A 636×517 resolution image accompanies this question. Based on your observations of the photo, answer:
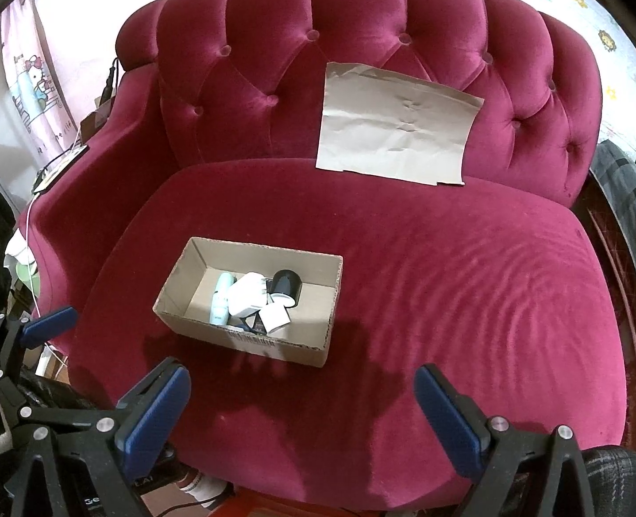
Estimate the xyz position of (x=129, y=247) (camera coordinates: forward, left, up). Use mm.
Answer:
(444, 369, 31)

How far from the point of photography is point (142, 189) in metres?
0.521

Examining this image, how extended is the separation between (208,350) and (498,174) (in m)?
0.672

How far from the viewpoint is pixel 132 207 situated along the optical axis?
0.496 metres

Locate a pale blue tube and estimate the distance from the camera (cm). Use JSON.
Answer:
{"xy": [221, 300], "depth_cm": 33.4}

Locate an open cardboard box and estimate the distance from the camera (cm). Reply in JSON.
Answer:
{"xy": [185, 321], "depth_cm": 28.3}

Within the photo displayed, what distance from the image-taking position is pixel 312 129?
0.535 metres

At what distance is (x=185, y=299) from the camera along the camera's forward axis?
34.7cm

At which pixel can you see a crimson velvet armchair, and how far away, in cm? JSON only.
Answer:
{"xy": [464, 289], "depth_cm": 35.9}

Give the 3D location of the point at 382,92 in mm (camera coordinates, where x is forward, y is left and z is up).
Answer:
(440, -125, 319)

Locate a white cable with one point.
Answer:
(27, 227)

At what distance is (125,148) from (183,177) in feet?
0.546

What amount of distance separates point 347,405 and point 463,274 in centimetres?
25.7

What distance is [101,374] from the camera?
29.0 centimetres

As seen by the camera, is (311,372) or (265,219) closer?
(311,372)

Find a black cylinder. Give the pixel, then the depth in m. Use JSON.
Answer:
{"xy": [287, 283], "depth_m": 0.338}

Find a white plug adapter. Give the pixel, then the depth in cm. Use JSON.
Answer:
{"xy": [245, 298], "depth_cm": 31.6}

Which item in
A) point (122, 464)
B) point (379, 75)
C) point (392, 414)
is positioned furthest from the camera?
point (379, 75)

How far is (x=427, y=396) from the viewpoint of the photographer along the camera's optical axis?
0.296 feet

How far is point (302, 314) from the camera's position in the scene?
0.346 metres

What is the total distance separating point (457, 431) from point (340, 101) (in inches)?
21.55

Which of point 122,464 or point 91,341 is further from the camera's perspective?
point 91,341

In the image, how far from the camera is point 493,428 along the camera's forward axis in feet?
0.193
